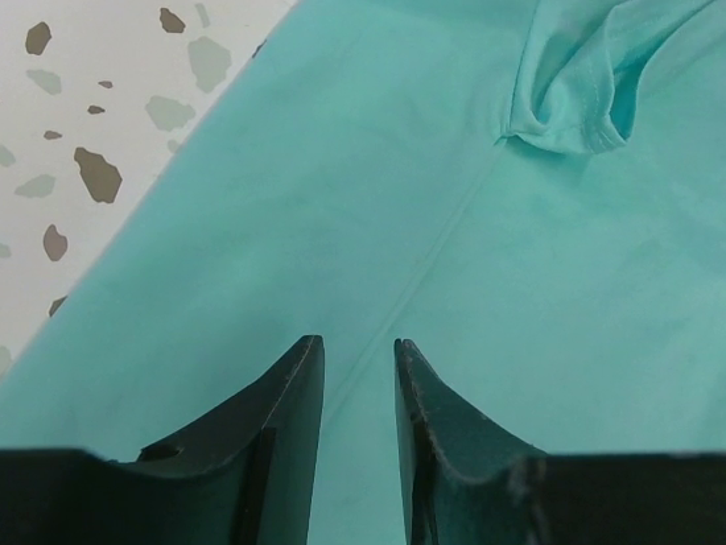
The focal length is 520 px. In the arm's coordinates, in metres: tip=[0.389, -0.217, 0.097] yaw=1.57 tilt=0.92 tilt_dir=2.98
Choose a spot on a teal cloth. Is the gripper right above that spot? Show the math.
Teal cloth: pixel (483, 259)
Spot straight below the gripper: (325, 329)
Gap right in the picture: about 0.078 m
Gap up in the picture: about 0.033 m
Picture right, in the arm's axes = (cos(yaw), sin(yaw)) = (cos(1.57), sin(1.57)) = (0.001, 1.000)
Picture up, in the arm's axes = (-sin(yaw), cos(yaw)) = (-1.000, 0.001)
Move = gap right * picture right + gap up * picture up = 0.078 * (0.001, 1.000) + 0.033 * (-1.000, 0.001) = (-0.033, 0.078) m
Goal = tip + move = (0.389, -0.217) + (-0.033, 0.078) = (0.356, -0.139) m
Length of the move = sqrt((-0.033)^2 + 0.078^2) = 0.085 m
Lined up (within 0.02 m)? 0.085 >= 0.02, so no
